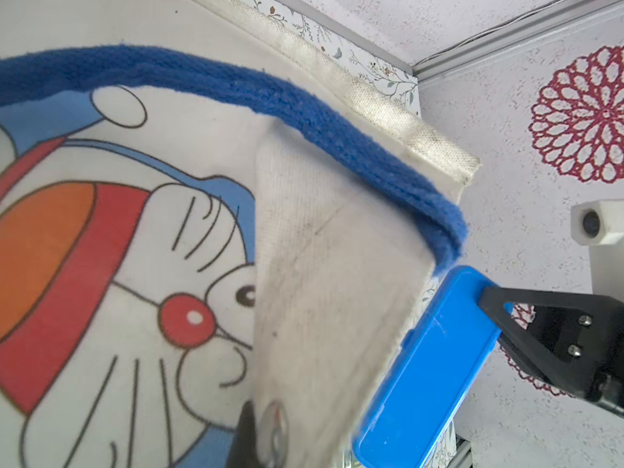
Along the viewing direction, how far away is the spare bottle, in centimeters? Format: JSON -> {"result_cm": null}
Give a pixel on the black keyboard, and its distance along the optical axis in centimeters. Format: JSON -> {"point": null, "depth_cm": null}
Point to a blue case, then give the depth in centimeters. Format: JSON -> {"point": [419, 384], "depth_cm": 27.4}
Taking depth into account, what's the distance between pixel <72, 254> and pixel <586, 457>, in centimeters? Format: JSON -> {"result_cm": 85.5}
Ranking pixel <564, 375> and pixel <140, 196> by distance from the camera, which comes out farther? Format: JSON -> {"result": "pixel <564, 375>"}
